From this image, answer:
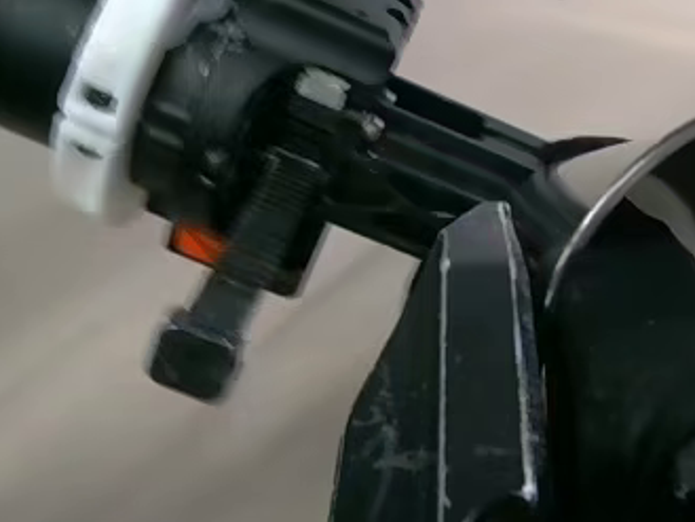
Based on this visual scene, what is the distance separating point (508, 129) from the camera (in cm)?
16.4

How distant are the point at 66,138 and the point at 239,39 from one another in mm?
35

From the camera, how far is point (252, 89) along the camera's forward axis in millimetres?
150

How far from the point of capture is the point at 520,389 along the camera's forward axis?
6.0cm

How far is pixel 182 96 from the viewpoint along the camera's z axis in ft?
0.494

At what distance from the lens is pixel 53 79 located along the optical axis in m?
0.160

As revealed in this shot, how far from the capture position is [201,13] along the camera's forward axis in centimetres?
15.1

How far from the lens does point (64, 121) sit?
0.501 feet

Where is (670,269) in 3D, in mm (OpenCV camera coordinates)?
(27, 1, 68)

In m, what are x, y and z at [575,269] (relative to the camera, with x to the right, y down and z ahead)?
(0.020, 0.001, 0.071)

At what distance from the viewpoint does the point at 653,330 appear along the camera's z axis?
0.063 meters

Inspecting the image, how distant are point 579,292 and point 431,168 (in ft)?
0.291

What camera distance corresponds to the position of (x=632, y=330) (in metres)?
0.063

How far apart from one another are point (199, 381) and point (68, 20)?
0.070 m

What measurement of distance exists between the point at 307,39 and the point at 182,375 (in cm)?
6.5

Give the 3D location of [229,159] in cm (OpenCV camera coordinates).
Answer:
(-2.1, -1.8, 15.3)

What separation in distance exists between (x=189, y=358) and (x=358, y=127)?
5.1 cm
